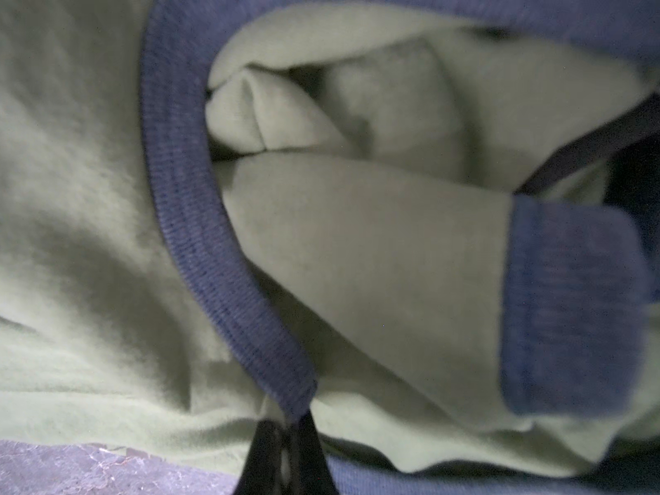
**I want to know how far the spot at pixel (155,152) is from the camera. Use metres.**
0.064 m

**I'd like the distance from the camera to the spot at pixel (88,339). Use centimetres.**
6.6 cm

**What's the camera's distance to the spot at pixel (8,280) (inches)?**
2.1 in

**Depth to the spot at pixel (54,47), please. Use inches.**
1.9 in

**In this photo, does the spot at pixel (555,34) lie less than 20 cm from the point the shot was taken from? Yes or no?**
yes

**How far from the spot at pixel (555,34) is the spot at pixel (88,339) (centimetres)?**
13.4 cm

